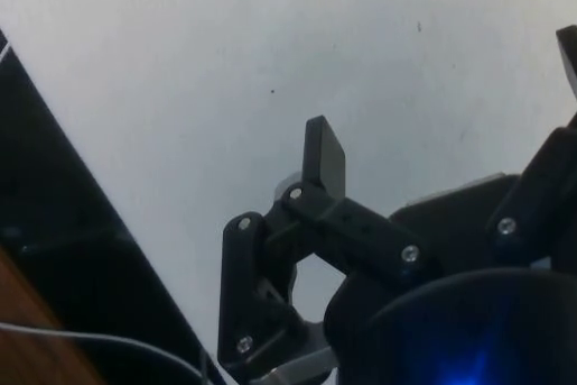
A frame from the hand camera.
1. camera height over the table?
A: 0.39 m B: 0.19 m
A
